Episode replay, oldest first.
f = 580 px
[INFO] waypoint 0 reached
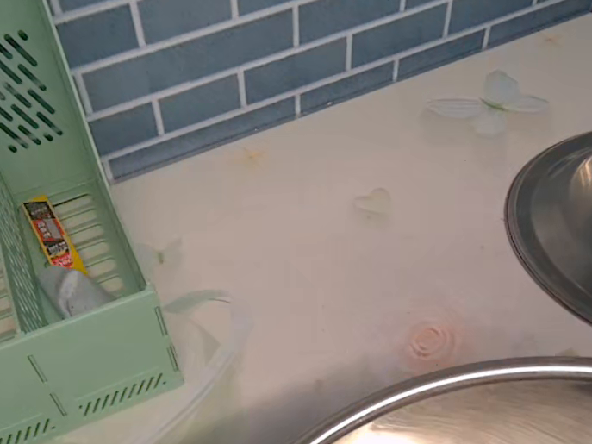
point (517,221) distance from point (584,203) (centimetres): 5.3
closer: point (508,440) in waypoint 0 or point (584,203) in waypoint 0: point (508,440) in waypoint 0
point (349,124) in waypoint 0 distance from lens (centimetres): 63.1
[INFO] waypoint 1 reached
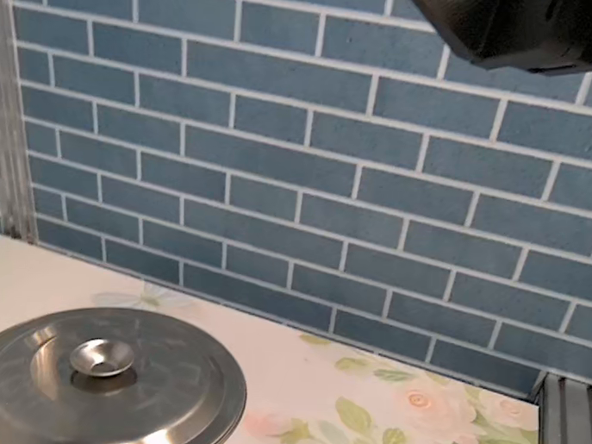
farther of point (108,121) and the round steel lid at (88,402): point (108,121)
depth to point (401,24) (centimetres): 59.5
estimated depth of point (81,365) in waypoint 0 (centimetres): 35.0
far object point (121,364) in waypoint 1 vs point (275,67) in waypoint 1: point (275,67) in waypoint 1
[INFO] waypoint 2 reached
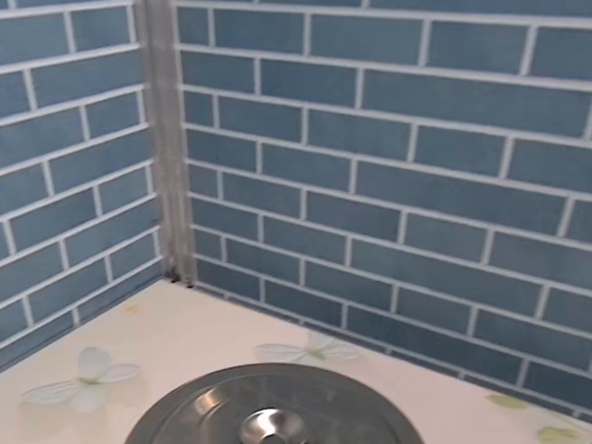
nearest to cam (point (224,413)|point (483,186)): point (224,413)
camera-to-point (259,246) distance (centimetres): 72.1
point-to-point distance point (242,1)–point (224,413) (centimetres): 38.6
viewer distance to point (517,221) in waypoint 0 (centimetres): 50.3
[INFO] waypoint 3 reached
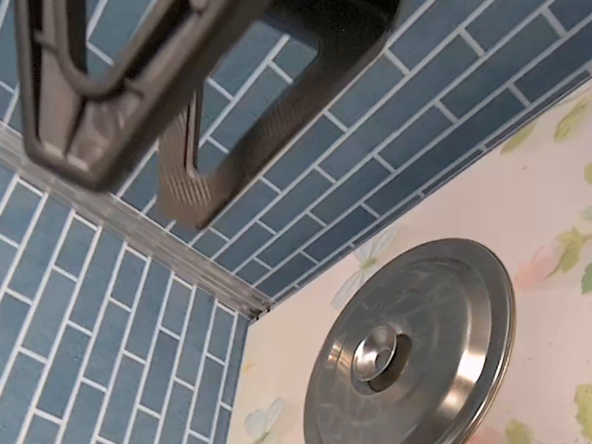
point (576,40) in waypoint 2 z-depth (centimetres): 50.4
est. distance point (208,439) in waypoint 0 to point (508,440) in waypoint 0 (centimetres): 21.2
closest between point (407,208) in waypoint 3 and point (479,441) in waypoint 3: point (479,441) in waypoint 3
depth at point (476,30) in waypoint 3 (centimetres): 61.9
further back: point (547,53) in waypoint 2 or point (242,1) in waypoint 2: point (242,1) in waypoint 2
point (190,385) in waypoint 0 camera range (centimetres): 39.6
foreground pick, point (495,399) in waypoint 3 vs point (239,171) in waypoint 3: point (239,171) in waypoint 3
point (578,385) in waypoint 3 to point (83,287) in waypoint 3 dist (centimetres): 58.7
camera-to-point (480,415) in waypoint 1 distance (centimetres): 54.7
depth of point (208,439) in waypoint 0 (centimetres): 36.4
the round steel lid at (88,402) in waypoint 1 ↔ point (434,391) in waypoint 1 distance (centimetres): 33.4
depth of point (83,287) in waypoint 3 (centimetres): 74.5
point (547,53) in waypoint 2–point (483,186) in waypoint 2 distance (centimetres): 11.0
